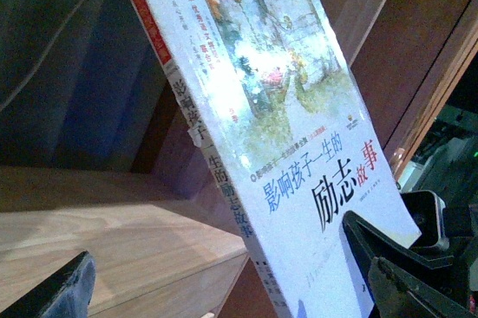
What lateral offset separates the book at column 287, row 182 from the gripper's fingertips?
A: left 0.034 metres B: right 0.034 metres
B
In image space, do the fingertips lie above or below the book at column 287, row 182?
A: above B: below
B
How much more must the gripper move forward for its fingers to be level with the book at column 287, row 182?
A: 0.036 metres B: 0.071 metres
B
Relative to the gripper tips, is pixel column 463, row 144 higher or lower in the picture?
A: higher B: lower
A
